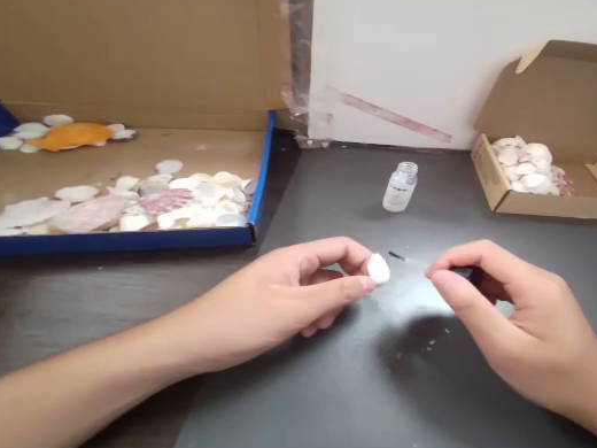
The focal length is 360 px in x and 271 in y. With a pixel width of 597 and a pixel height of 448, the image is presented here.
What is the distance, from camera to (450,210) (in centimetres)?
33.7

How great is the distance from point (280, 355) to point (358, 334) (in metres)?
0.051

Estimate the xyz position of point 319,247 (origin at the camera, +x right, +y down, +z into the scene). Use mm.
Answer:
(14, 19, 234)

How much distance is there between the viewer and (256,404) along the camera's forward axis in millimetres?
239

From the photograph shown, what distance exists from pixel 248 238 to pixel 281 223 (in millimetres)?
42

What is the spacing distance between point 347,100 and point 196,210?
0.661 ft

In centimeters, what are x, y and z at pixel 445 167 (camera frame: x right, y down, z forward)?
(16.6, -8.2, 38.1)

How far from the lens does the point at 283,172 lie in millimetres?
384

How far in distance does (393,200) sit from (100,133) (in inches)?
12.38

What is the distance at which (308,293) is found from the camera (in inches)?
8.20

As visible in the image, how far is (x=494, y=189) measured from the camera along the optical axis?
1.071 ft

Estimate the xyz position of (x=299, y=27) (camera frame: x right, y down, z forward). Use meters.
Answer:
(-0.002, -0.225, 0.292)

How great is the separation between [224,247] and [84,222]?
0.097 meters

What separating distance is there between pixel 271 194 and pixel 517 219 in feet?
0.814

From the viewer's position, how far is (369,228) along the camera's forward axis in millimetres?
329

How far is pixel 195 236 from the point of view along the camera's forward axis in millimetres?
306

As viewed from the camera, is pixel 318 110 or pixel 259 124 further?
pixel 259 124

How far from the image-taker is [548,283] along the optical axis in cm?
17.2

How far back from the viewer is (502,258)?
0.183 m
